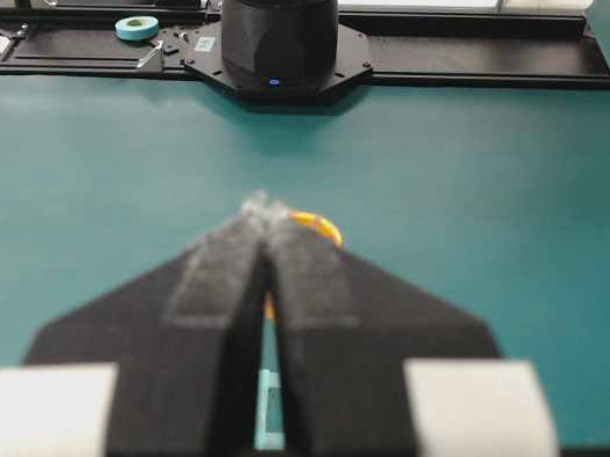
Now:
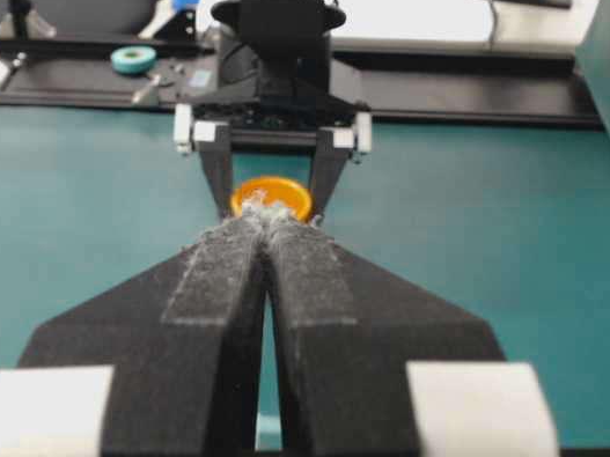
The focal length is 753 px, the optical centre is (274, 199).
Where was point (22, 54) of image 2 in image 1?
[24, 25]
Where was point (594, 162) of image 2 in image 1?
[607, 121]
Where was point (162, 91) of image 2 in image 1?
[166, 58]
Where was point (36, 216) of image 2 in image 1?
[40, 180]
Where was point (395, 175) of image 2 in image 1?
[404, 136]
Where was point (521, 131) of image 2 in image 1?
[532, 92]
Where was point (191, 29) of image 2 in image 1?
out of view
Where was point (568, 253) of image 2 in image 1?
[582, 210]
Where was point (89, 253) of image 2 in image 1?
[95, 215]
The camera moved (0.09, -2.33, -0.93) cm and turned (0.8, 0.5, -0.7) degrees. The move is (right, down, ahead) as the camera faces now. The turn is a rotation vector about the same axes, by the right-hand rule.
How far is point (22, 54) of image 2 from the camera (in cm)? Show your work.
Match in image 1: (24, 25)
Lens distortion: small
Corrected for the turn = (24, 25) rotated by (-0.8, -0.5, 0.7) degrees = (20, 32)
Parallax in y = 32 - 54 = -22 px
Pixels from centre = 32 - 199 = -167 px
Depth = (focal length * move down - pixels from centre * move ahead) / parallax = (753 * (-2.33) - (-167) * (-0.93)) / (-22) = (-1754.49 - 155.31) / (-22) = -1909.8 / (-22) = 86.8 cm
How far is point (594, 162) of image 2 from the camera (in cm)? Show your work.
Match in image 1: (607, 121)
Lens distortion: small
Corrected for the turn = (607, 121) rotated by (-0.8, -0.5, 0.7) degrees = (600, 136)
Parallax in y = 136 - 162 = -26 px
Pixels from centre = 136 - 199 = -63 px
Depth = (focal length * move down - pixels from centre * move ahead) / parallax = (753 * (-2.33) - (-63) * (-0.93)) / (-26) = (-1754.49 - 58.59) / (-26) = -1813.08 / (-26) = 69.7 cm
